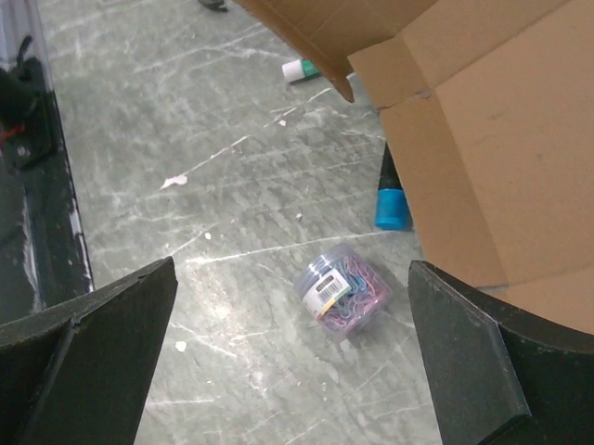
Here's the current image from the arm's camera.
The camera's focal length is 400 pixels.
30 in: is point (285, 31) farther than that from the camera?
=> No
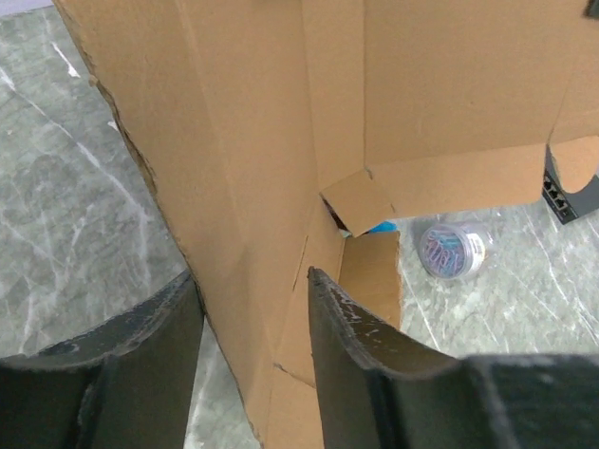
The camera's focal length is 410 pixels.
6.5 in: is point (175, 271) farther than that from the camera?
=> Yes
